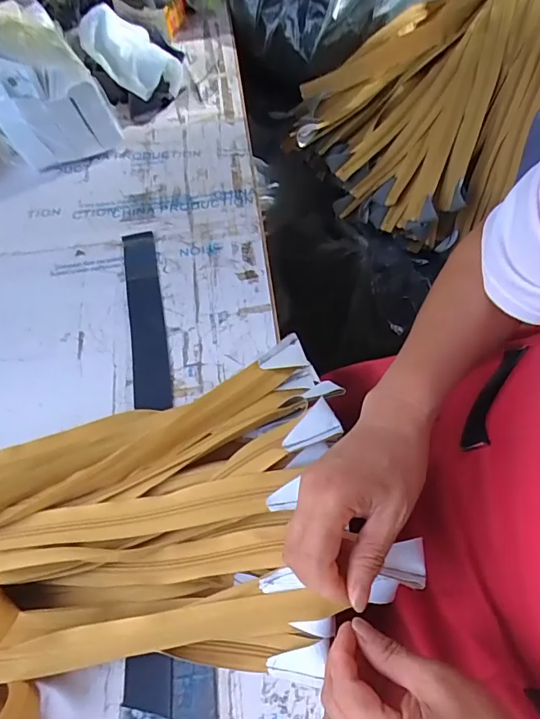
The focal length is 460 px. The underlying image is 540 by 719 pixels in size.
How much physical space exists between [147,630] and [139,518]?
0.083 metres

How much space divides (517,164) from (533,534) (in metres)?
0.662

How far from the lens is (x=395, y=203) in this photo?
740 millimetres

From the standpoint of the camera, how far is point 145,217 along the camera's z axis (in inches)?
24.04

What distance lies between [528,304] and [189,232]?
408mm

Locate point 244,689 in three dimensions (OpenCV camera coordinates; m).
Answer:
(-0.020, 0.261, 0.343)

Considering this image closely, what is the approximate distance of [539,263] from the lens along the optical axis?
0.986 ft

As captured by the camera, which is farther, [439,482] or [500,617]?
[439,482]

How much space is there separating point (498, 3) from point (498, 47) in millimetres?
69

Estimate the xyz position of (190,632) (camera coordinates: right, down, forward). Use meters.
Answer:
(-0.060, 0.210, 0.339)

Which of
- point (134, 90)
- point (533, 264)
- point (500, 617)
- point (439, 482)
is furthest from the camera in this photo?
point (134, 90)

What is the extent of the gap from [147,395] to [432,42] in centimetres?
74.1

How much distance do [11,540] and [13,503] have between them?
0.120 feet

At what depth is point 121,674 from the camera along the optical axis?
14.07 inches

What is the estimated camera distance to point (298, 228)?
87.6 cm

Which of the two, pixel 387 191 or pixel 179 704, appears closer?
pixel 179 704

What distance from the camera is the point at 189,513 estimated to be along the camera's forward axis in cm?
36.2

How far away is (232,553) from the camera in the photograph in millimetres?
346

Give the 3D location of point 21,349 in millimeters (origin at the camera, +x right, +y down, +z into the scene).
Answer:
(-270, -8, 530)

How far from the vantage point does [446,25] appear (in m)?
0.773

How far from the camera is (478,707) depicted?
0.810 feet

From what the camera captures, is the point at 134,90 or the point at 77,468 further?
the point at 134,90

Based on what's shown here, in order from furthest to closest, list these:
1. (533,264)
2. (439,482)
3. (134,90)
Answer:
(134,90)
(439,482)
(533,264)
